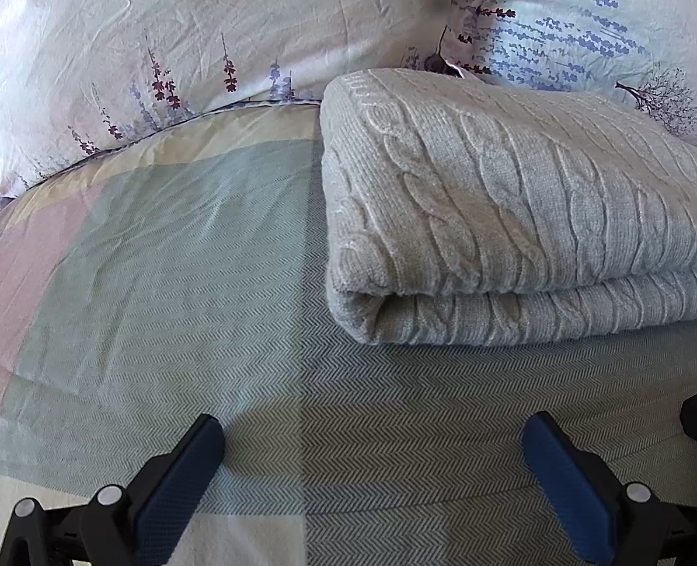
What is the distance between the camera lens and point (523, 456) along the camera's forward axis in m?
0.10

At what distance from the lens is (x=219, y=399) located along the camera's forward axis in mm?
114

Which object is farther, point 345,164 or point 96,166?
point 96,166

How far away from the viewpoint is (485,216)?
0.11 metres

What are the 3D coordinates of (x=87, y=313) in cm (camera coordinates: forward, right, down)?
(14.7, -13.3, 1.1)

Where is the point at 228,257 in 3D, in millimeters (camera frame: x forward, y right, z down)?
(161, -56, -13)

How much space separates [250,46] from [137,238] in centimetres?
16.6

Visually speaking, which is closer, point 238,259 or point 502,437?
point 502,437

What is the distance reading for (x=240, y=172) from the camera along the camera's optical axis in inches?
8.35

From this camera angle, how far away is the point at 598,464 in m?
0.07

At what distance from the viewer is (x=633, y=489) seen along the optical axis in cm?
5.3

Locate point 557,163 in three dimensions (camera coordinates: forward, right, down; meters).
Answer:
(0.099, 0.068, -0.042)

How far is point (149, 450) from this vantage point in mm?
100

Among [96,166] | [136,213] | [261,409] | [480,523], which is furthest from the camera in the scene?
[96,166]

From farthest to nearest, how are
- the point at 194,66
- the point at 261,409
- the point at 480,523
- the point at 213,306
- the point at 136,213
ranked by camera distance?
1. the point at 194,66
2. the point at 136,213
3. the point at 213,306
4. the point at 261,409
5. the point at 480,523

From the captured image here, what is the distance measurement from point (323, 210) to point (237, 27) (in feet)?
0.58

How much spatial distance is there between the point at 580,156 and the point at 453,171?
4.7cm

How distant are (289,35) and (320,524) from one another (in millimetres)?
296

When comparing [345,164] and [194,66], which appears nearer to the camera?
[345,164]

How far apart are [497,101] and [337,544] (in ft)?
0.58

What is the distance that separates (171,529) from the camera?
6.5 centimetres

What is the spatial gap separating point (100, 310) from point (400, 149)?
15.5cm

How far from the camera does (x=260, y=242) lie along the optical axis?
16.4 cm
